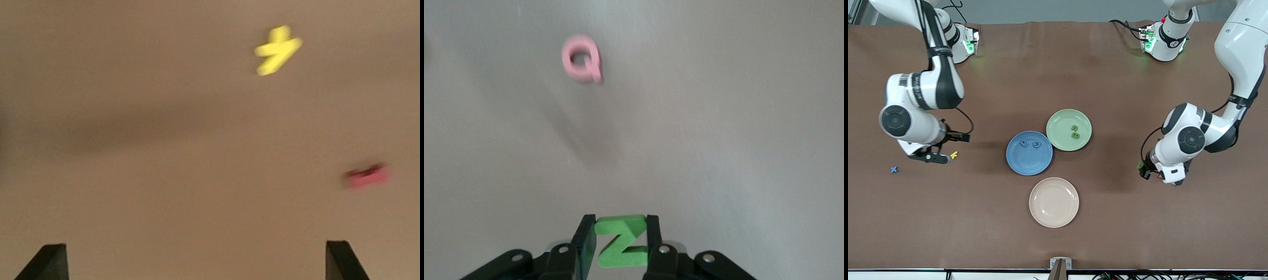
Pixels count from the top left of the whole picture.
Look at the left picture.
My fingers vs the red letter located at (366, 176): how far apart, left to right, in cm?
Right 13.4 cm.

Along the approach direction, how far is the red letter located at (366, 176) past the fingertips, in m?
0.207 m.

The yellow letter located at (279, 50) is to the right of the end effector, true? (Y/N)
Y.

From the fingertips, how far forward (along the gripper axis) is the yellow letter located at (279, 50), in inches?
6.7 in.

